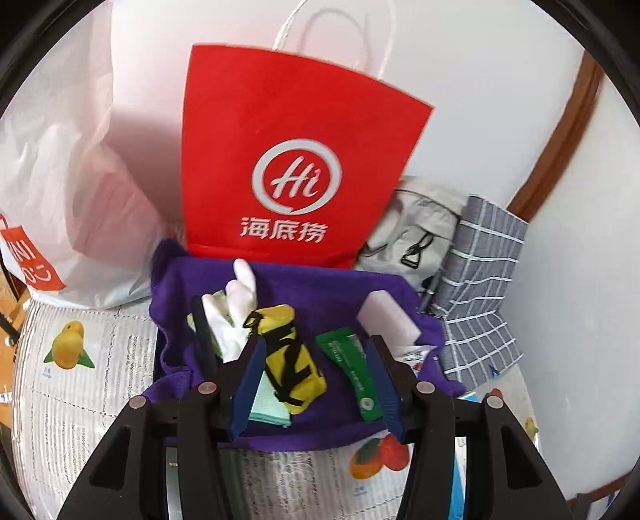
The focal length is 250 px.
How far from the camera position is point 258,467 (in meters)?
0.185

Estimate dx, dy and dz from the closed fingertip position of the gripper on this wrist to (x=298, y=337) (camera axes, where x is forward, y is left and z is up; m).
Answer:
(0.122, 0.019, -0.027)

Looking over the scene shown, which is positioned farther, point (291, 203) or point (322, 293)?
point (322, 293)

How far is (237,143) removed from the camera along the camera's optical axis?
0.182 m

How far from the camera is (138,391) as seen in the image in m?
0.188

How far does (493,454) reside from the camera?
0.042 metres

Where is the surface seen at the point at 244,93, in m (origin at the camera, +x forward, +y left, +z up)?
(0.149, 0.057, 0.147)

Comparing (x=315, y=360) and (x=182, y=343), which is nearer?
(x=182, y=343)

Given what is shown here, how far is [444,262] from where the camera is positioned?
1.110 feet

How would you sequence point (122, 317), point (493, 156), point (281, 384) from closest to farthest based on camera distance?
1. point (281, 384)
2. point (122, 317)
3. point (493, 156)

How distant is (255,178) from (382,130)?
12.9 cm

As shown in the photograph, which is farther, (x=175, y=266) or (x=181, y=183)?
(x=175, y=266)

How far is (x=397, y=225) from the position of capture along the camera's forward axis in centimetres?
33.2

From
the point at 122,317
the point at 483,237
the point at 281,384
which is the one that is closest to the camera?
the point at 281,384

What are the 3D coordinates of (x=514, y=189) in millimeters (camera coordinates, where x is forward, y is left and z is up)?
(452, -515, 232)

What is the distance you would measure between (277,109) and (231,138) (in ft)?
0.155

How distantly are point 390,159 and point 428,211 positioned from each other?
0.124 metres

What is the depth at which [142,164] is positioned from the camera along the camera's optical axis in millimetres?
254

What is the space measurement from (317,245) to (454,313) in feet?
0.877

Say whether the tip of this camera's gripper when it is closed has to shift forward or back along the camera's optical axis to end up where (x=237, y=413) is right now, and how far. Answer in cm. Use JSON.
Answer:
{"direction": "back", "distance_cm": 6.0}

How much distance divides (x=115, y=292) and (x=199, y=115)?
0.203 metres

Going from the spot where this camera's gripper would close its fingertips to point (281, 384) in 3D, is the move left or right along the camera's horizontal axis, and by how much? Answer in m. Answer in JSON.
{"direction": "left", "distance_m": 0.030}

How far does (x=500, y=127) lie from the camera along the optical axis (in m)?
0.313

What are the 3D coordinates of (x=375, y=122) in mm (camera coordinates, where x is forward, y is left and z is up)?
(189, -54, 143)

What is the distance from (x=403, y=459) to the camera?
22.6 centimetres

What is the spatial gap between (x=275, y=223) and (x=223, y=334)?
5.05 inches

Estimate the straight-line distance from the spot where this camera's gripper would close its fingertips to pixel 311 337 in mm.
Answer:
170
